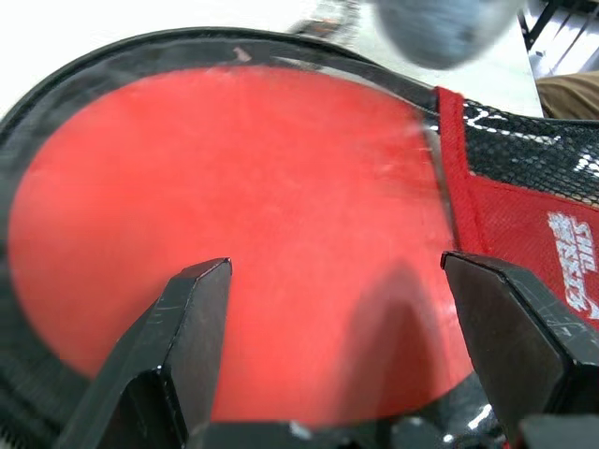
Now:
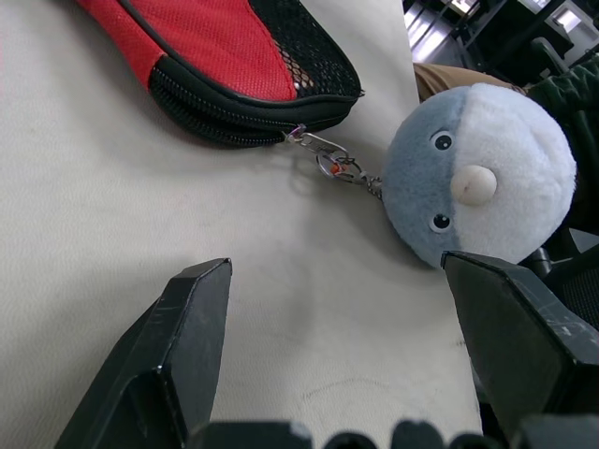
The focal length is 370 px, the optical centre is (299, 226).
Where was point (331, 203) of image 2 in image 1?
hidden
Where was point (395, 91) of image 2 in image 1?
hidden
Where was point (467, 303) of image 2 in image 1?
on the gripper
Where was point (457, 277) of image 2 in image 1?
on the gripper
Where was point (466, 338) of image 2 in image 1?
on the gripper
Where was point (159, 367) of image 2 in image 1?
on the gripper
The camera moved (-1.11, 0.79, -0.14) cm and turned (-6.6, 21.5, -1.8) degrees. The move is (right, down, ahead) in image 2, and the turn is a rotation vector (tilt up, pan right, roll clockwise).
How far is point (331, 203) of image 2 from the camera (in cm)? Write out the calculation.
Same point in image 1: hidden, so can't triangulate
Depth by eye ≈ 17.0 cm
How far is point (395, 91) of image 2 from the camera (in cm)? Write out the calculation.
Same point in image 1: hidden, so can't triangulate
Depth by eye ≈ 26.4 cm
